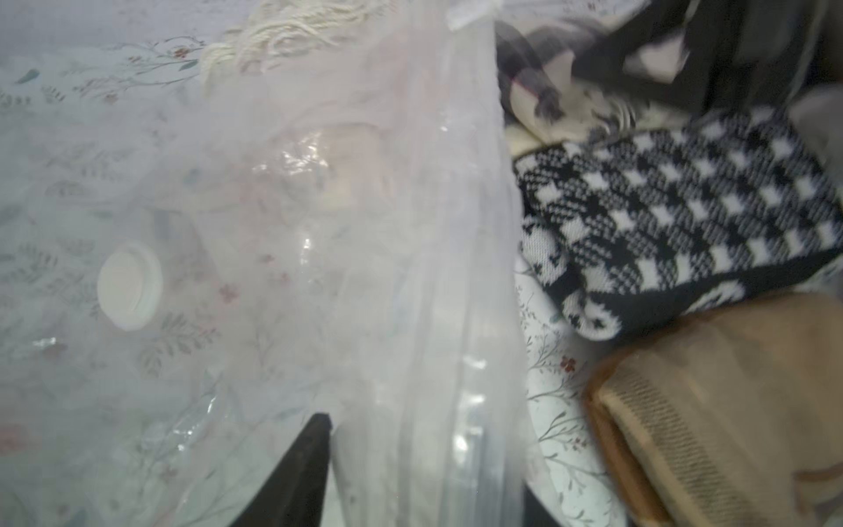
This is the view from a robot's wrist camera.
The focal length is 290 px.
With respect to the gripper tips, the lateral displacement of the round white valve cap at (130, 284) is 0.224 metres left.
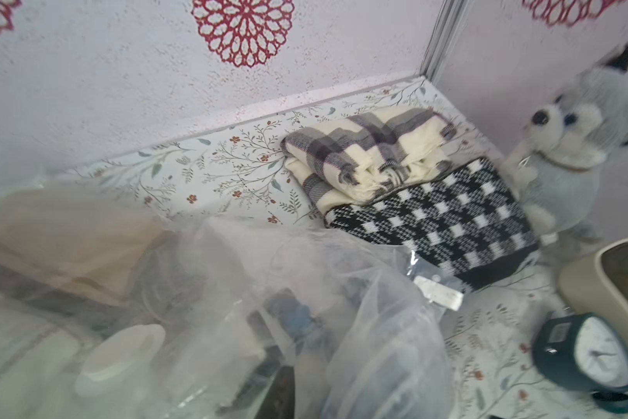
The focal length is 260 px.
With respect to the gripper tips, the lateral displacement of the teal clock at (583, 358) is 0.294 metres right.
